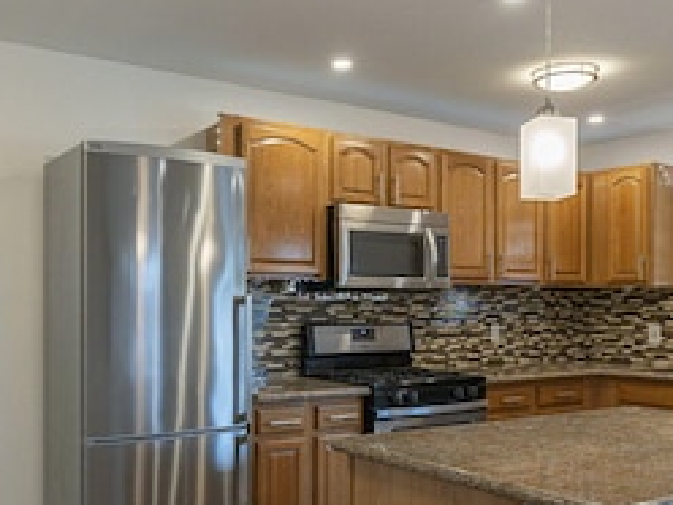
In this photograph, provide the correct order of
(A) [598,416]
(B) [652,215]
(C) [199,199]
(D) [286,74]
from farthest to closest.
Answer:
(B) [652,215], (D) [286,74], (C) [199,199], (A) [598,416]

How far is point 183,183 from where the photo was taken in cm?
323

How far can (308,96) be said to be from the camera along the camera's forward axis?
14.3 feet

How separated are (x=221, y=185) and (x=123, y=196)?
1.48ft

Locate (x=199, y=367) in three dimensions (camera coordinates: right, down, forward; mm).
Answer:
(-603, 511, 3217)

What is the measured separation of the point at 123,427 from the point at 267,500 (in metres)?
0.82

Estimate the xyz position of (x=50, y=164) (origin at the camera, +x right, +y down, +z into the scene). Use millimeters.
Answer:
(-1319, -392, 3428)

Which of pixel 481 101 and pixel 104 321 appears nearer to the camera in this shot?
pixel 104 321

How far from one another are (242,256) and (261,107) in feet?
3.76

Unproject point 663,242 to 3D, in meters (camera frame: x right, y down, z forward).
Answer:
(2.10, -0.04, 4.97)

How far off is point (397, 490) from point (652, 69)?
282cm

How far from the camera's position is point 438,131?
16.5ft

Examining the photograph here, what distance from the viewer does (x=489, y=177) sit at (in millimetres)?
4791

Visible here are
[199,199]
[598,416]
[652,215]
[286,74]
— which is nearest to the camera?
[598,416]

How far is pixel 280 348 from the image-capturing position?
4185 millimetres

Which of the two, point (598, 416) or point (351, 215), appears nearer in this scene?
point (598, 416)

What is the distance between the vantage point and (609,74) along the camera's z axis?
3.98m

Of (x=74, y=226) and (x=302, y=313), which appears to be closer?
(x=74, y=226)

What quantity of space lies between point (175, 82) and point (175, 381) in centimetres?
161

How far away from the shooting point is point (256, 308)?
4.12 metres

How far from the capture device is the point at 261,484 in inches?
135

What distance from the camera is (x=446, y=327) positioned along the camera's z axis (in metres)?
4.97

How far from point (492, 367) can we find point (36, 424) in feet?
9.91
